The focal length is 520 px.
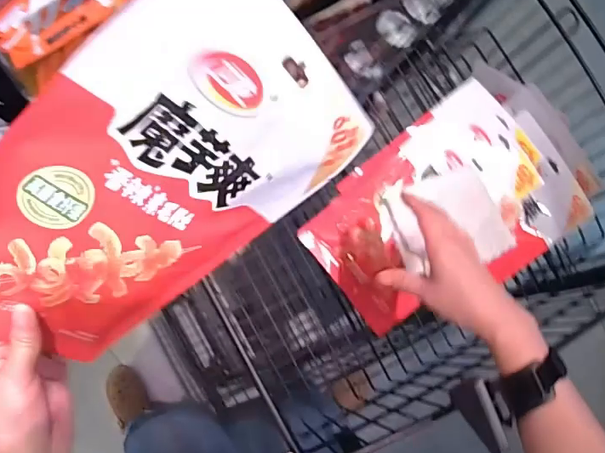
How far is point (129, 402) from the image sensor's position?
1.18 meters

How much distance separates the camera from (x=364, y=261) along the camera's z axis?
0.66m

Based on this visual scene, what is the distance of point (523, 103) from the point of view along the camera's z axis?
657mm

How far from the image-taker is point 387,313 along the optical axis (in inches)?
25.65

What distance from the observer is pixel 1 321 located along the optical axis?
10.75 inches

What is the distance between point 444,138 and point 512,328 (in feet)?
1.14

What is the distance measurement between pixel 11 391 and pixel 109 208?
130 mm

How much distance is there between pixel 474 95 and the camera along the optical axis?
669mm

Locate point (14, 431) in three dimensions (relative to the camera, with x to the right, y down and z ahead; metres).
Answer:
(-0.168, 0.123, 0.259)

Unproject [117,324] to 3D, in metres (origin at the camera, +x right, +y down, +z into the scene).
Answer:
(-0.123, 0.066, 0.331)

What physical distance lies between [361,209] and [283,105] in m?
0.41

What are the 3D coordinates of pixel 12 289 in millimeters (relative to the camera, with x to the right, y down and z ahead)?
(-161, 35, 258)

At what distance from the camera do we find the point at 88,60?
192 mm

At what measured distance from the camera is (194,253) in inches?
12.11

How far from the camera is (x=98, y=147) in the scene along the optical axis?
0.23 metres
